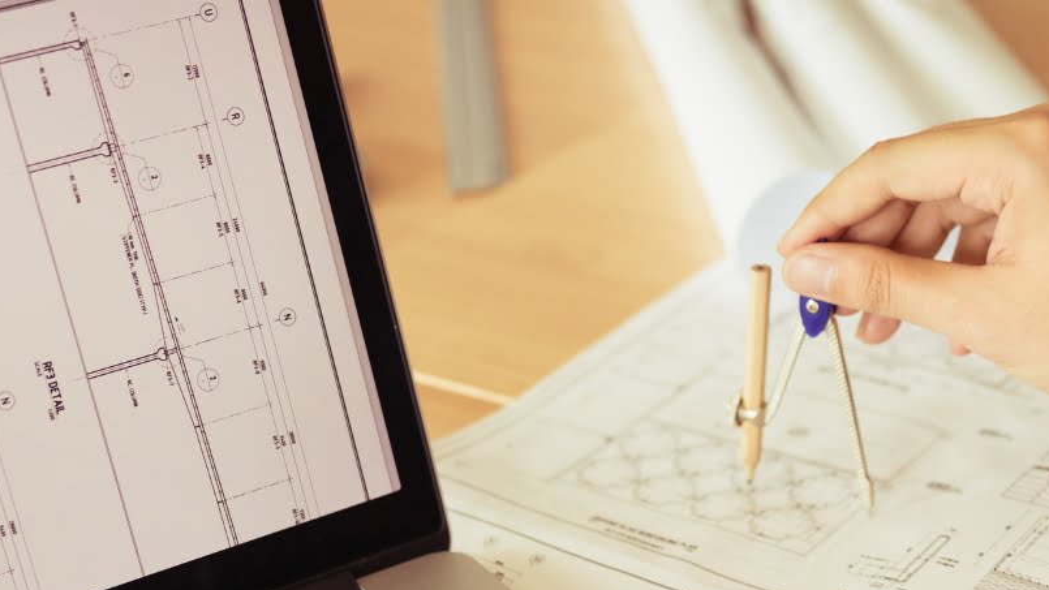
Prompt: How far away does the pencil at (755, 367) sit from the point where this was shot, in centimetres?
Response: Roughly 89.8 cm from the viewpoint.

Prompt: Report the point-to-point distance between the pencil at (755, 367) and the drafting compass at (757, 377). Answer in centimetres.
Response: 0.4 cm or so.

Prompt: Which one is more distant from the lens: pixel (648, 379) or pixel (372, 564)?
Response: Pixel (648, 379) is the farther one.

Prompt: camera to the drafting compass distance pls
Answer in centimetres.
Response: Roughly 90.0 cm.

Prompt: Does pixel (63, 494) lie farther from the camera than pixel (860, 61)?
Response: no

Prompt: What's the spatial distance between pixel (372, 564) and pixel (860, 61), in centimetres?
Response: Approximately 42.9 cm.

